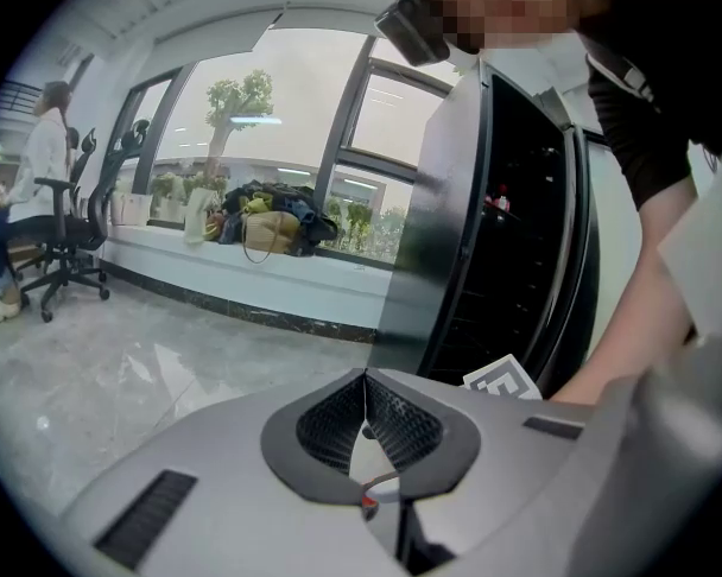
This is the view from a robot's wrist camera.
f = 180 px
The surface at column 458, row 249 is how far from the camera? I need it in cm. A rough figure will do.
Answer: 37
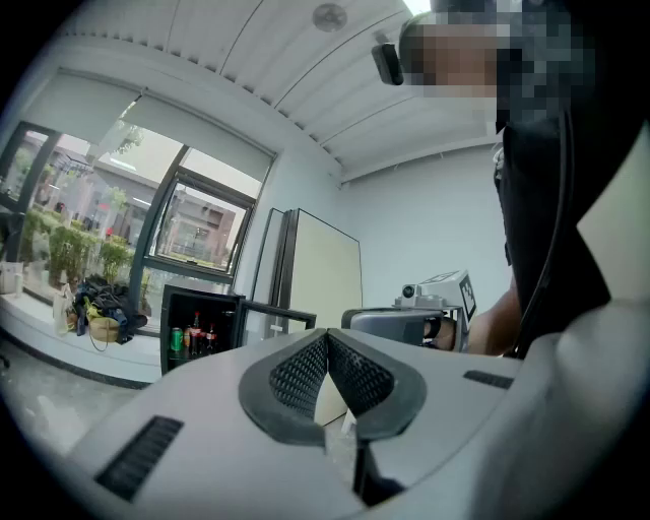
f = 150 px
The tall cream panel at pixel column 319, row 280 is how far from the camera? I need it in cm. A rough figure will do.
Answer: 123
